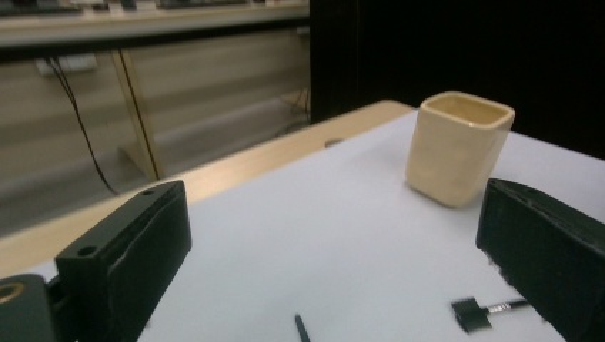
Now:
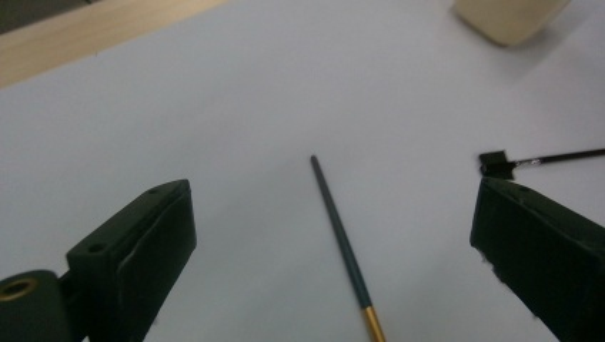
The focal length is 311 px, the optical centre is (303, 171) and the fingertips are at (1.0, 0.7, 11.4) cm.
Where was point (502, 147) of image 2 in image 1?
[471, 295]
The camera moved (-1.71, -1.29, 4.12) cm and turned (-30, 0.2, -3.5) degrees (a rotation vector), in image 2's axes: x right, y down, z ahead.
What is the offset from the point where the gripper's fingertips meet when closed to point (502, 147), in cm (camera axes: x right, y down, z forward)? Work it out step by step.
Same point in image 1: (471, 295)
Lens distortion: small
Corrected for the turn = (471, 295) rotated by (30, -0.2, 3.5) degrees = (456, 135)
Shift in x = 456 - 502 = -46 px
Pixels from centre = 456 - 303 = 153 px
Depth = (focal length · move right - pixels from centre · move ahead) / shift = (311 · (-1.71) - 153 · 4.12) / (-46) = (-531.81 - 630.36) / (-46) = -1162.17 / (-46) = 25.3 cm
Right of the camera ≈ 16.5 cm
Down from the camera ≈ -2.0 cm
From the fingertips = (right, down, depth) - fingertips = (16.5, -2.0, 25.3) - (1.0, 0.7, 11.4) = (15.5, -2.7, 13.9) cm
Would the fingertips close on that exact spot? no
